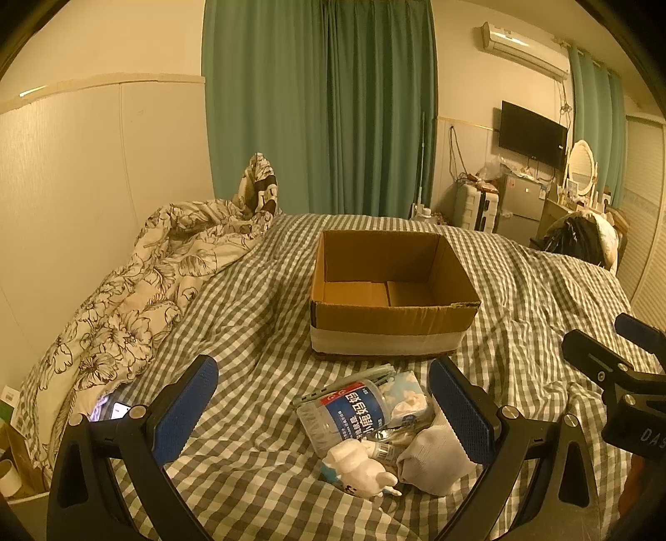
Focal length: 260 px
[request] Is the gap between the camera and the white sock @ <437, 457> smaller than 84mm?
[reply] No
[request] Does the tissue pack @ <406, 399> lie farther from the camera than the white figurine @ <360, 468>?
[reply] Yes
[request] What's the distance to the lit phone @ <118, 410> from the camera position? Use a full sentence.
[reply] The lit phone @ <118, 410> lies at roughly 26cm from the camera.
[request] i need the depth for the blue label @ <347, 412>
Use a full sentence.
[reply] The blue label @ <347, 412> lies at roughly 23cm from the camera.
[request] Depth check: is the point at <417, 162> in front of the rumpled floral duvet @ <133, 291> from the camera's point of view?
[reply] No
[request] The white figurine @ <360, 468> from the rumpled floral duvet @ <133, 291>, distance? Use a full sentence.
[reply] The distance separating the white figurine @ <360, 468> and the rumpled floral duvet @ <133, 291> is roughly 47cm.
